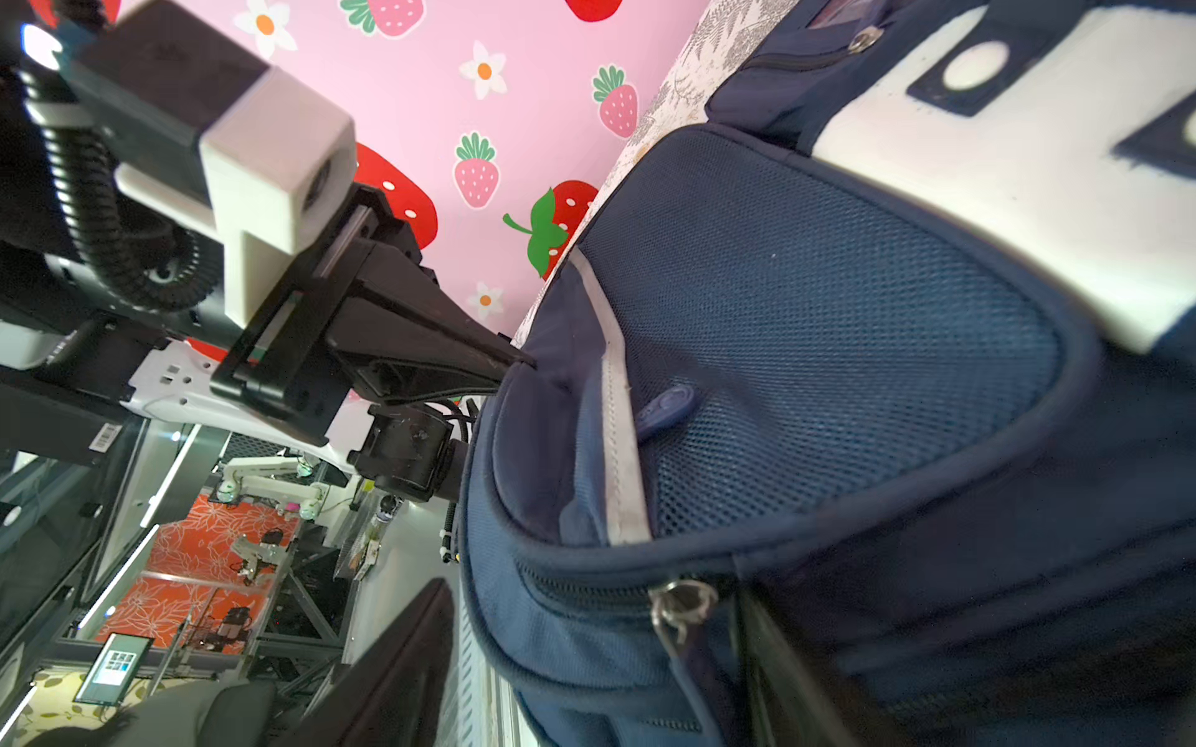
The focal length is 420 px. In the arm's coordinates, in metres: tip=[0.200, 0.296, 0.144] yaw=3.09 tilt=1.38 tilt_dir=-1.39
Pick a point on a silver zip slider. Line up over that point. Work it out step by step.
Silver zip slider: pixel (687, 597)
Going straight down, the gripper lands at: (670, 626)
Error right in the picture: about 0.021 m
Error up in the picture: about -0.003 m
Picture right, in the arm's axes = (cos(yaw), sin(yaw)) = (cos(3.09), sin(3.09)) = (-0.999, 0.052)
Picture up, in the arm's axes = (-sin(yaw), cos(yaw)) = (-0.052, -0.999)
Move = error right * picture right + error up * picture up = 0.021 * (-0.999, 0.052) + (-0.003) * (-0.052, -0.999) = (-0.021, 0.004) m
Goal = tip + move = (0.200, 0.296) + (-0.021, 0.004) = (0.179, 0.300) m
Length of the move = sqrt((-0.021)^2 + 0.004^2) = 0.021 m
Lined up before moving (within 0.02 m)? 0.021 >= 0.02, so no
